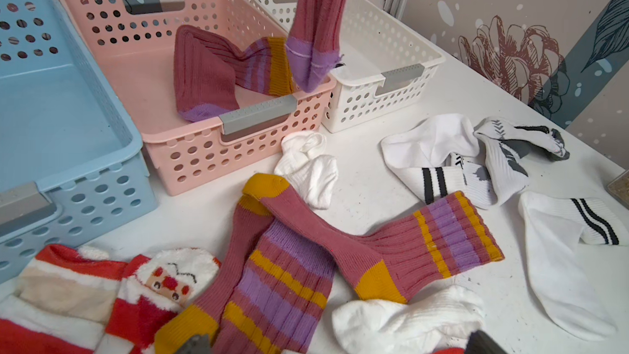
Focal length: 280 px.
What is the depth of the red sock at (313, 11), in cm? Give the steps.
Physical span ≈ 3.9 cm
Edge pixels: (296, 8), (341, 16)
Apparent span = √((341 − 296)² + (16 − 8)²) = 46 px
Depth = focal length × physical span ÷ apparent span = 280 × 3.9 ÷ 46 = 23.7 cm
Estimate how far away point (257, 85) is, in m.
0.415
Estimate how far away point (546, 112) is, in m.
0.615
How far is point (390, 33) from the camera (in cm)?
49.3
